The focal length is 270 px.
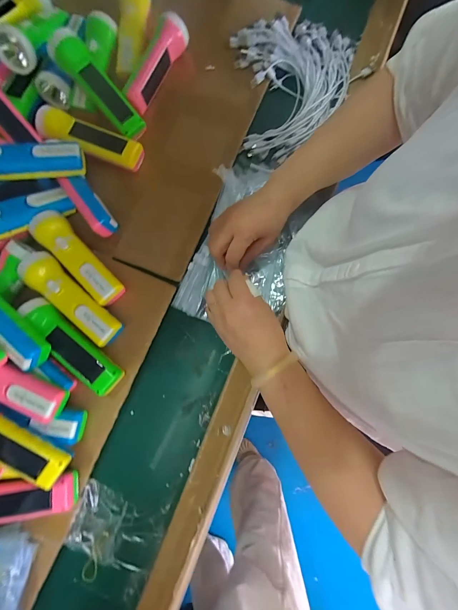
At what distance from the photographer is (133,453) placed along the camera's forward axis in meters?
0.387

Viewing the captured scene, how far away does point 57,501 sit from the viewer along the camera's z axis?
0.330 m

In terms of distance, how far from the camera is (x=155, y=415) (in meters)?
0.400

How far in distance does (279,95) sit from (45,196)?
42.6 cm

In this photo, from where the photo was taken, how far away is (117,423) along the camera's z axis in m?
0.389

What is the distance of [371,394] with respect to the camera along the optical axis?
0.702 feet

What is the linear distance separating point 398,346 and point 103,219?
402mm

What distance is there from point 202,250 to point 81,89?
0.331 m

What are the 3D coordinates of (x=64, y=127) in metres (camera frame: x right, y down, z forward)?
(-0.262, -0.283, 0.426)

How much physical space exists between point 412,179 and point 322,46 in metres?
0.450

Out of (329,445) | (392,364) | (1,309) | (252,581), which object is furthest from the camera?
(252,581)

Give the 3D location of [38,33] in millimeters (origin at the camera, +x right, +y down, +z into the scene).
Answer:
(-300, -429, 421)

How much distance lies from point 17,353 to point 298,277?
1.175 feet

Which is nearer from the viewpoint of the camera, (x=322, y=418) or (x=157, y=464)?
(x=322, y=418)

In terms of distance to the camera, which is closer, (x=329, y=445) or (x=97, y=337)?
(x=329, y=445)

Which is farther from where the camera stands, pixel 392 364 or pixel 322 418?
pixel 322 418

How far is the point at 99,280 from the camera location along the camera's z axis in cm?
37.8

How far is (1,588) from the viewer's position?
319 millimetres

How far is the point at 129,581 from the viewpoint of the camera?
0.366 m

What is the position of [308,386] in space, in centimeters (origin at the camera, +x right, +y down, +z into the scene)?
(8.9, 9.2, 29.8)

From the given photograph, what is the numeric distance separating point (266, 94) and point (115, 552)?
753 millimetres

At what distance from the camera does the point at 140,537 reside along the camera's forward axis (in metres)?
0.375

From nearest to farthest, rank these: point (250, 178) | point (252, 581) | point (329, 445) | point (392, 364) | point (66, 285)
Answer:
1. point (392, 364)
2. point (329, 445)
3. point (66, 285)
4. point (250, 178)
5. point (252, 581)
